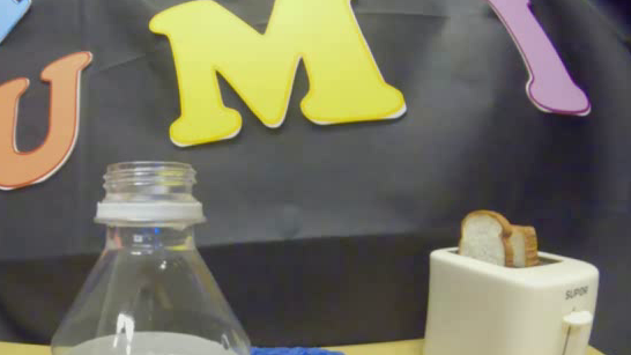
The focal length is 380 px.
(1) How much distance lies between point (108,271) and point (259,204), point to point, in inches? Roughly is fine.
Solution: I'd say 17 in.
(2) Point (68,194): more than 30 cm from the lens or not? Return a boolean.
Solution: true
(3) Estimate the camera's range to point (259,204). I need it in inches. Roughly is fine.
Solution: I'd estimate 21 in.
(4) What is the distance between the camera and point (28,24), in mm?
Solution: Somewhere near 679 mm.
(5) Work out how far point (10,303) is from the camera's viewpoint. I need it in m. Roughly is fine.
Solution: Depth: 0.52 m.
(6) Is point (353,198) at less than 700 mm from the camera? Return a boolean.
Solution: true
